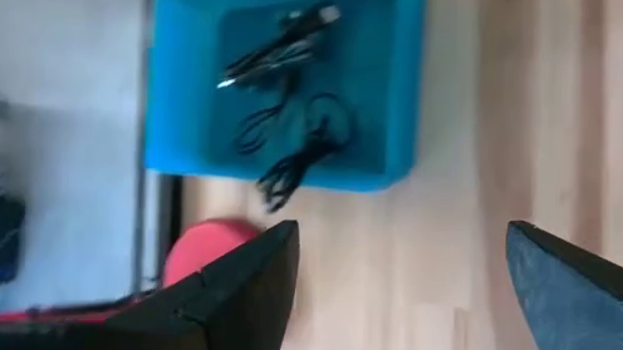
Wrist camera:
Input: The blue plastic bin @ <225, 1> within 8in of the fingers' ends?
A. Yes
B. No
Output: B
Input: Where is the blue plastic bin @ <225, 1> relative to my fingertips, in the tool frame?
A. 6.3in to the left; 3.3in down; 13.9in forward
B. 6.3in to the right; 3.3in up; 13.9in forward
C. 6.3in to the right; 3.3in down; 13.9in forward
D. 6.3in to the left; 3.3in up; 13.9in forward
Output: D
